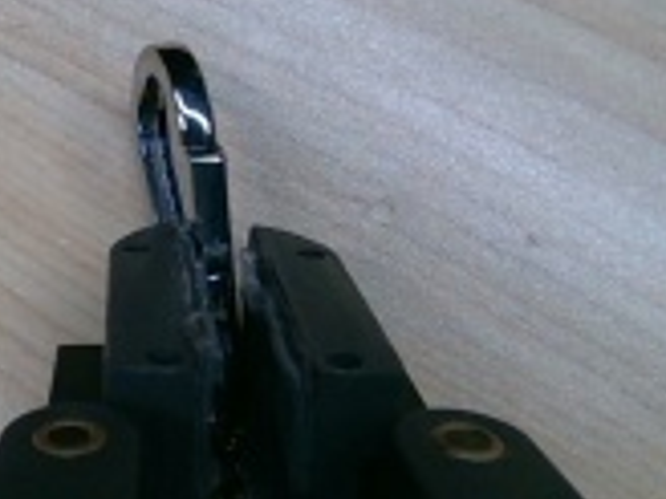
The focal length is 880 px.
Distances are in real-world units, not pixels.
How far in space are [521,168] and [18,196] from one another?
0.07m

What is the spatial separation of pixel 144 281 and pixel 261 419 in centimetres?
1.8

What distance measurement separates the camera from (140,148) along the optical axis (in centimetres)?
11.3

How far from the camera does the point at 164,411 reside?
76mm

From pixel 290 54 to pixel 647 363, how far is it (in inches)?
2.43

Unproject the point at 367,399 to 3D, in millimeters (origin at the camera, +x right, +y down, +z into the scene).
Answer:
(3, 13, 78)

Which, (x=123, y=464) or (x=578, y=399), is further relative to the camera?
(x=578, y=399)

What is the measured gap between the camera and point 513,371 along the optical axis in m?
0.12

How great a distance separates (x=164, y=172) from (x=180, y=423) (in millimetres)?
43

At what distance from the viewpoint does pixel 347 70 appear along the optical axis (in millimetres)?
122

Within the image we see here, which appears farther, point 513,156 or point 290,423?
point 513,156

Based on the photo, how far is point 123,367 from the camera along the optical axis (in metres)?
0.07

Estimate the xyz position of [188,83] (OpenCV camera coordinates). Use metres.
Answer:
(-0.015, -0.017, 0.089)

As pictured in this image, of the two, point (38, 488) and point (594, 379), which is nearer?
point (38, 488)

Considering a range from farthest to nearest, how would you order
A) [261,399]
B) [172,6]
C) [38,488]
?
[172,6] → [261,399] → [38,488]

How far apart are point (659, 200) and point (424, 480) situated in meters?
0.07

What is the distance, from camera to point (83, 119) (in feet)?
0.37

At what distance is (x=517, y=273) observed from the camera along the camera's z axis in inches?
4.84

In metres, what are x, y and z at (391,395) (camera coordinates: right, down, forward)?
(0.005, 0.013, 0.078)

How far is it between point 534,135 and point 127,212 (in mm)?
55

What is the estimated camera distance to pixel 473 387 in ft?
0.39

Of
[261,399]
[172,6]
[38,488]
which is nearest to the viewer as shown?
[38,488]

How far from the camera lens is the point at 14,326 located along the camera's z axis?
0.356ft
